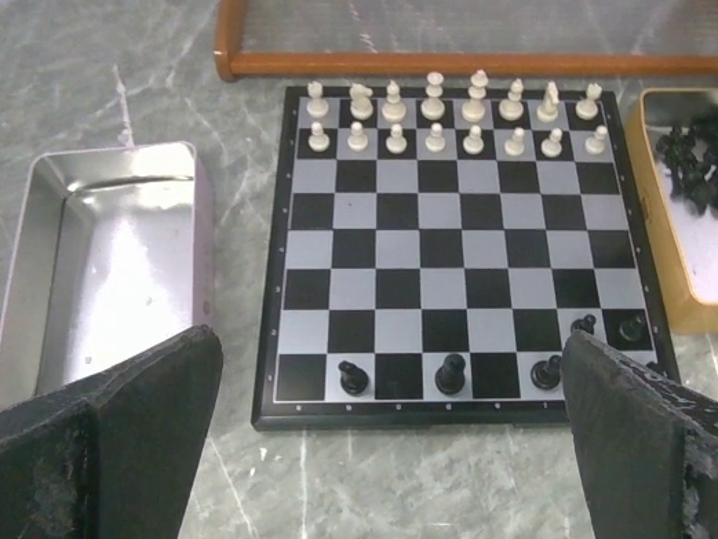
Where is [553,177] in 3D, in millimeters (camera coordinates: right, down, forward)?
(153, -72, 455)

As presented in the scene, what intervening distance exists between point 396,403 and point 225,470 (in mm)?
115

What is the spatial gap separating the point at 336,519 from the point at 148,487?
10.93 inches

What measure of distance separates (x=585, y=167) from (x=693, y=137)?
0.11 meters

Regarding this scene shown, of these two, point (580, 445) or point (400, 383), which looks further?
point (400, 383)

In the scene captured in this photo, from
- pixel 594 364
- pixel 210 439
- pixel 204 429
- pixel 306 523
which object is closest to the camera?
pixel 594 364

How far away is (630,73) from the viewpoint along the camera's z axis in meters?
0.51

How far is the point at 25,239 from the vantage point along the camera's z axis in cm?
42.2

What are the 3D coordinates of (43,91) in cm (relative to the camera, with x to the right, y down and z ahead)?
(-27.1, -15.4, 53.7)

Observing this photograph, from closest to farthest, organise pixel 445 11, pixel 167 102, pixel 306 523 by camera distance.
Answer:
pixel 306 523 < pixel 167 102 < pixel 445 11

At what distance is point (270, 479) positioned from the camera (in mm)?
379

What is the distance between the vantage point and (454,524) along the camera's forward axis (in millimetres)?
360

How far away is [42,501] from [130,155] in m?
0.41

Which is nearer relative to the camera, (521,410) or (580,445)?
(580,445)

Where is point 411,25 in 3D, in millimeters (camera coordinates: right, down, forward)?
(51, -231, 560)

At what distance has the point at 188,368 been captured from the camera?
0.435ft

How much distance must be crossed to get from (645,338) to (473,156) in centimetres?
18.8

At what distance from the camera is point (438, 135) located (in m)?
0.46

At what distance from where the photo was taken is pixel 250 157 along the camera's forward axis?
1.625 feet

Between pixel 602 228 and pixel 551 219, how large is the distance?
0.128 feet

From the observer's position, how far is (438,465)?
377 mm

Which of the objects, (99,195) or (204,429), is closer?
(204,429)

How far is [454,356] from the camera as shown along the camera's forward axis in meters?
0.36
